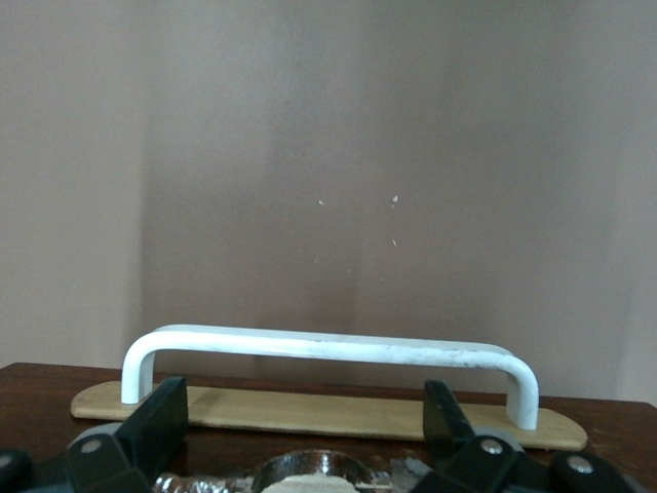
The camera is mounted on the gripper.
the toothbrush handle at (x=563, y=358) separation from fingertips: toothbrush handle not found
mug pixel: not in view
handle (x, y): (x=329, y=347)
